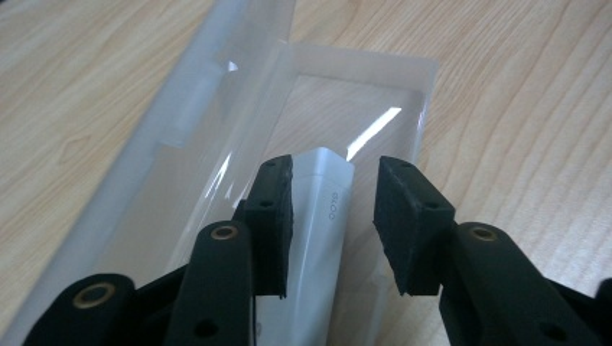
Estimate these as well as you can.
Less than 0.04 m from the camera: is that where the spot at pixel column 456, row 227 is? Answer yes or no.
No.
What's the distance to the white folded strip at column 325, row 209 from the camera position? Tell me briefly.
About 0.102 m.
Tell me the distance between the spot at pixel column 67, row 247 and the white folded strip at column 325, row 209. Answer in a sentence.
That's roughly 0.131 m.
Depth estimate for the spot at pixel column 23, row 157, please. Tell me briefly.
Roughly 0.180 m.
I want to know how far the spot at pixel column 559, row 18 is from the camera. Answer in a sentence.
It's roughly 0.159 m from the lens.
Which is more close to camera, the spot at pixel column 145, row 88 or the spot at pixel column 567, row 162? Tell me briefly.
Should be the spot at pixel column 567, row 162.
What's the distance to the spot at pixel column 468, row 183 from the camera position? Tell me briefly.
Looks like 0.130 m.
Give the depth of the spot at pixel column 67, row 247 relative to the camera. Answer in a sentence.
Its depth is about 0.148 m.
